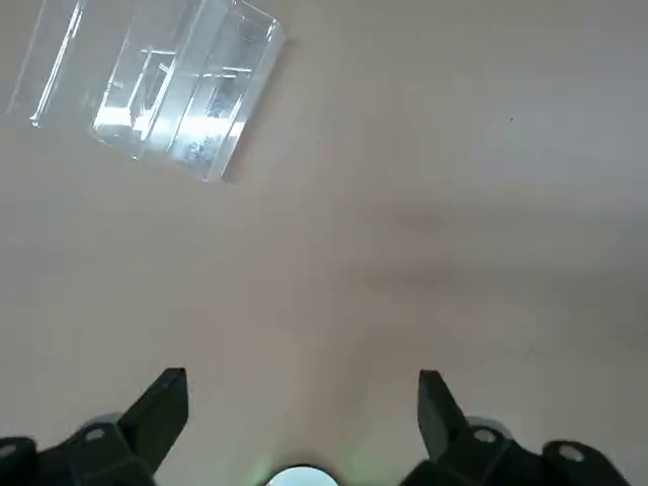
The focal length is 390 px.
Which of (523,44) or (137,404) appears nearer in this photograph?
(137,404)

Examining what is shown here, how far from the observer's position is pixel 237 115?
1.948ft

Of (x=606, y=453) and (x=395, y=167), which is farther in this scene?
(x=606, y=453)

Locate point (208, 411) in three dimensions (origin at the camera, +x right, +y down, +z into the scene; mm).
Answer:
(-212, 293, 703)

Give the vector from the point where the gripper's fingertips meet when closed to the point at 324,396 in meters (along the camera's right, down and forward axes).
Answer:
(0.006, 0.212, 0.540)

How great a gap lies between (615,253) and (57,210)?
0.911m

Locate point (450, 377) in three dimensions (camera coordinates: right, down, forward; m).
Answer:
(0.218, 0.226, 0.688)

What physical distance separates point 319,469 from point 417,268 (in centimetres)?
41.6

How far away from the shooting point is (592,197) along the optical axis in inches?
24.45

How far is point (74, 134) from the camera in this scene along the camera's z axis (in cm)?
60.0

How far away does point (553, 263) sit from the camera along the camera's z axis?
64.3 centimetres

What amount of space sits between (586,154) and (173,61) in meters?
0.644

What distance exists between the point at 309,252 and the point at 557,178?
1.344 feet

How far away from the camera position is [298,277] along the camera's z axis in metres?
0.650

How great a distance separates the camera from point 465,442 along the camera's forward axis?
0.094m

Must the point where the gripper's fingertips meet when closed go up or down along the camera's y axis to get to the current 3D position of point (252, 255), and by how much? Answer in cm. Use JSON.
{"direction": "up", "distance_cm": 3.9}

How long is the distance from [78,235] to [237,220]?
0.263m

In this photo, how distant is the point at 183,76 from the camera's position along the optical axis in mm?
581

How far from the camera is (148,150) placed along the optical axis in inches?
23.81

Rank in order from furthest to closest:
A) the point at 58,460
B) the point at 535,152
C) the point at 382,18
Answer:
the point at 535,152, the point at 382,18, the point at 58,460

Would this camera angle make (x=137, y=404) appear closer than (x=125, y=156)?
Yes

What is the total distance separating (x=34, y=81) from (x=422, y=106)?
0.582 m

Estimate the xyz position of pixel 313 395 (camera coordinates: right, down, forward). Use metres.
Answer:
(-0.022, 0.261, 0.696)

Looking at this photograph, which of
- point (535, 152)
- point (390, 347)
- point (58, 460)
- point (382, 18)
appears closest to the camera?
point (58, 460)

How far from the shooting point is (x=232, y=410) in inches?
27.68

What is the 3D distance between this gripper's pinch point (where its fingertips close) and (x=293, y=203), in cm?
48.6

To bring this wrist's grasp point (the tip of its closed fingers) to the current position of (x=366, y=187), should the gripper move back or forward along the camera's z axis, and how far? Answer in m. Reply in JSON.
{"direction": "forward", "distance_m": 0.463}
